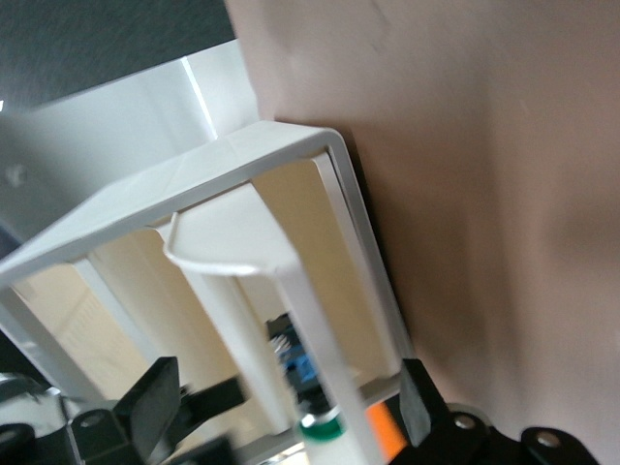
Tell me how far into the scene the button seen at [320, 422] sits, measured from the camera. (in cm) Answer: Looks like 24.0 centimetres.
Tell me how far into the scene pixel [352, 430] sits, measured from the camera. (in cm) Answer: Looks like 20.1 centimetres.
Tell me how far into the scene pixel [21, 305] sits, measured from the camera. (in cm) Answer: Looks like 28.6 centimetres.
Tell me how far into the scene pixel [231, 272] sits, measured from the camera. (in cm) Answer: Looks like 18.0 centimetres.
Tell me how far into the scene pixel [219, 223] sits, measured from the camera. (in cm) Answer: Looks like 23.6 centimetres.
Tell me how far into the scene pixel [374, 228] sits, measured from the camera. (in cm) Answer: Looks like 34.5 centimetres.
